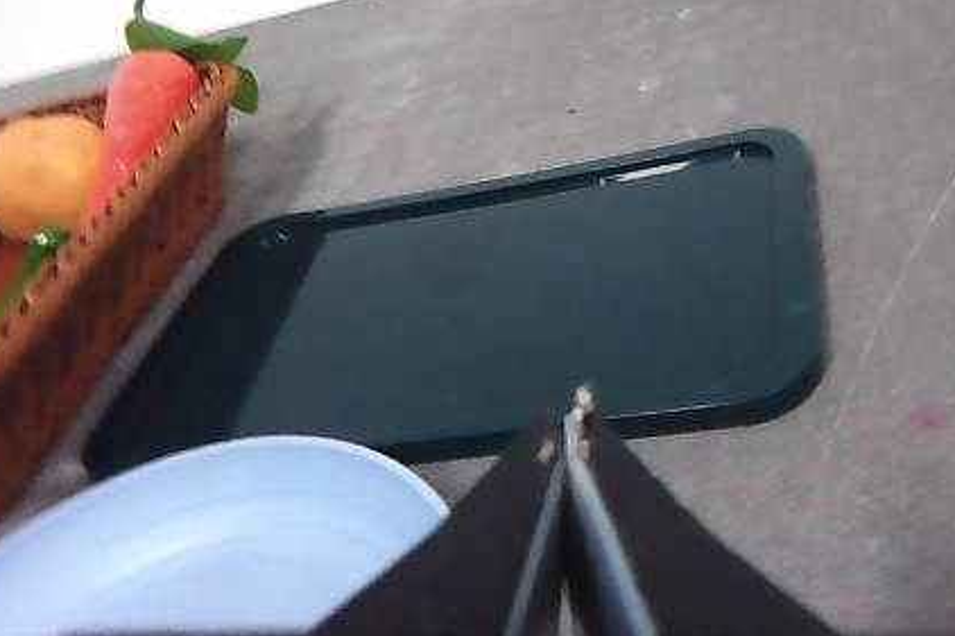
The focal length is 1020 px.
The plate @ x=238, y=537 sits 22.5 cm from the gripper's fingertips.
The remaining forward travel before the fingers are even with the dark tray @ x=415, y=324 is 23.5 cm.
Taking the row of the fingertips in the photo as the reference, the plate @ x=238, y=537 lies below it.
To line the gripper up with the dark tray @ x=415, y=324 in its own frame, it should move 5.7 cm left and 9.8 cm down.
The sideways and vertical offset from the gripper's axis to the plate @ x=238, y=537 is 10.2 cm left and 13.1 cm down.
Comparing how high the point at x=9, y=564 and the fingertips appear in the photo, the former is lower.
